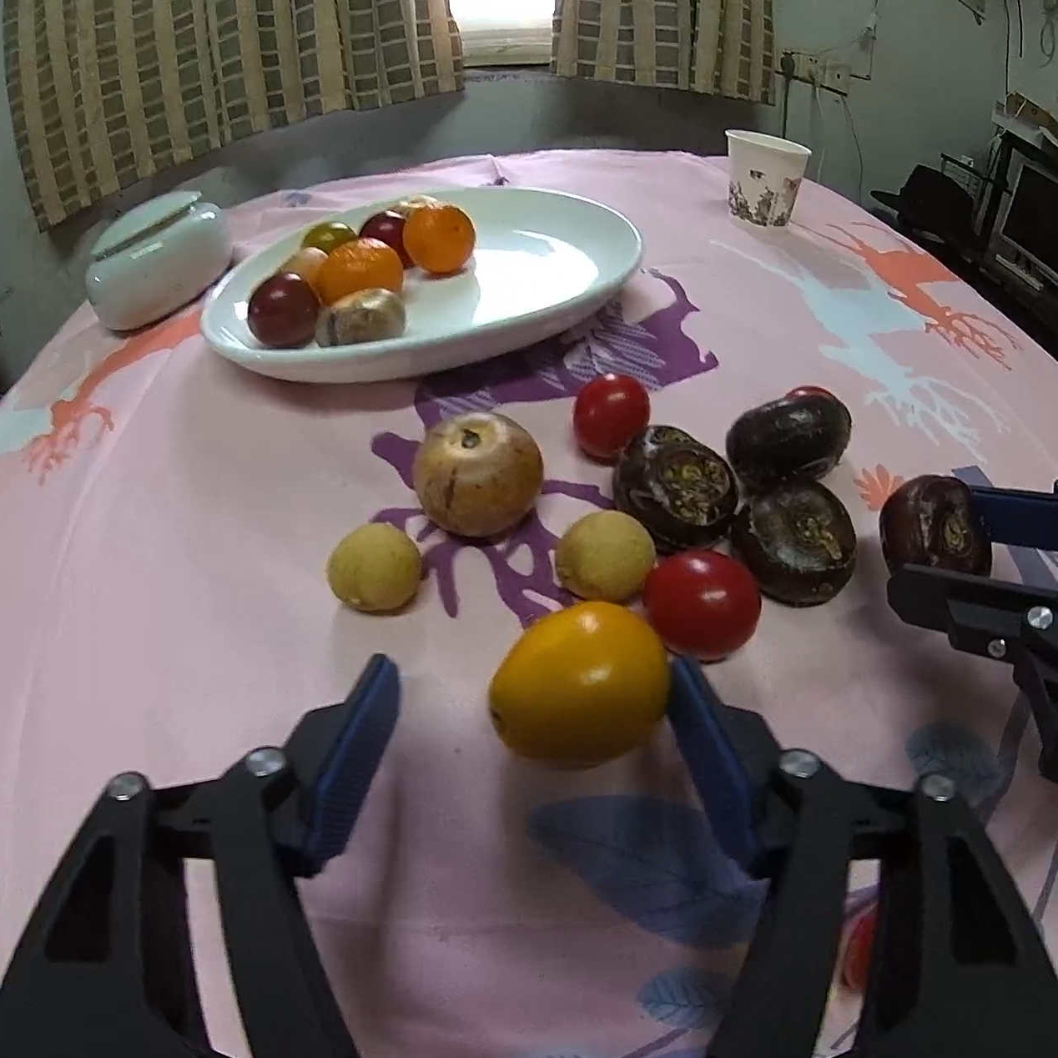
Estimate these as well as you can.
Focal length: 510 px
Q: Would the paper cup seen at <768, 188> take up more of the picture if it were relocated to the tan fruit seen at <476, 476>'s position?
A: yes
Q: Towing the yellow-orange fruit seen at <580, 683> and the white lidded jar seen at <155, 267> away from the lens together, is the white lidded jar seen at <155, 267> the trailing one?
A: no
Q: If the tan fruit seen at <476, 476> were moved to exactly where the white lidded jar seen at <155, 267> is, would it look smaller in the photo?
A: yes
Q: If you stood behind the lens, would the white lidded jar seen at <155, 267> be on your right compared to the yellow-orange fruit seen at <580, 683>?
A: no
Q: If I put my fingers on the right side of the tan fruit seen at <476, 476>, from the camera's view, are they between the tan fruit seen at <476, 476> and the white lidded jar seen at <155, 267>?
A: no
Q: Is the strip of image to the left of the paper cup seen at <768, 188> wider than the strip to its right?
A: yes
